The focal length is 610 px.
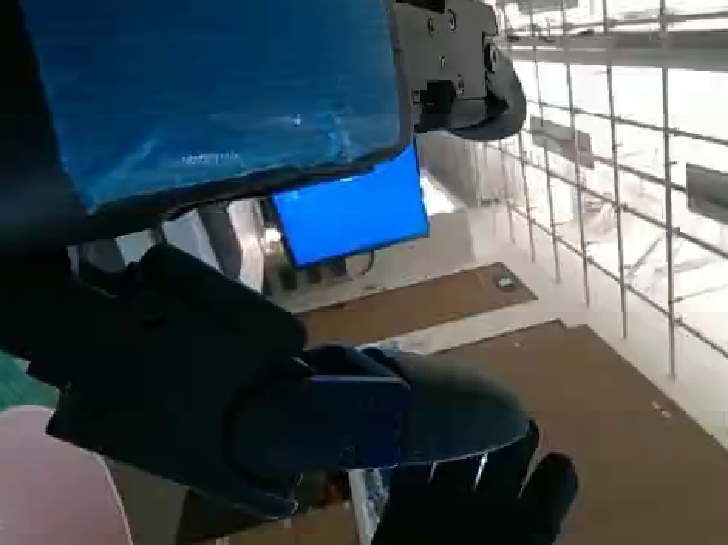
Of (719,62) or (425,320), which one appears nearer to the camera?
(719,62)

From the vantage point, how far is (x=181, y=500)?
2.682m

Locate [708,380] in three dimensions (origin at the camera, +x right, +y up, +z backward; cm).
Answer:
(175.3, -55.2, -294.7)

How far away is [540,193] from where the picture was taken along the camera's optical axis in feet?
15.299

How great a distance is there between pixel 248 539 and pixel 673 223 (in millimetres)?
2693

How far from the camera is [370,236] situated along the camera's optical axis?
4.744ft

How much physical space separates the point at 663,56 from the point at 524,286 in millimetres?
1832

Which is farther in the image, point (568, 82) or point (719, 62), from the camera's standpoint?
point (568, 82)

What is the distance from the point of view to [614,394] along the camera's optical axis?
2.948m

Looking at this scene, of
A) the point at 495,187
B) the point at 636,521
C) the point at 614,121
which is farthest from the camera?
the point at 495,187

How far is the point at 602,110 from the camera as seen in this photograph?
370.6cm

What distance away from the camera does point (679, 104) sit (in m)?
3.001

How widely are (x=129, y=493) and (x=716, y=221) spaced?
2.932 metres

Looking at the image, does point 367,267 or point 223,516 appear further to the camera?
point 367,267

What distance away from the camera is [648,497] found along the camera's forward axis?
233.0 centimetres

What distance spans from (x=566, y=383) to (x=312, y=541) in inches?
60.71

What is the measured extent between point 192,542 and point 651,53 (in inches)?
124.73

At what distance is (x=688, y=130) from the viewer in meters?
2.971

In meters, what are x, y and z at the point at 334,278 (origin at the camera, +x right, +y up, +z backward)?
(-0.218, -0.047, -4.703)

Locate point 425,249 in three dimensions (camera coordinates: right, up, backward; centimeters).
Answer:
(48.7, 18.1, -471.6)

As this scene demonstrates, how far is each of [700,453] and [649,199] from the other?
156.1 centimetres

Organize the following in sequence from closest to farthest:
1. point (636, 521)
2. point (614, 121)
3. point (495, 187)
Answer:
point (636, 521) < point (614, 121) < point (495, 187)

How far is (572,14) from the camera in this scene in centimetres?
366.6
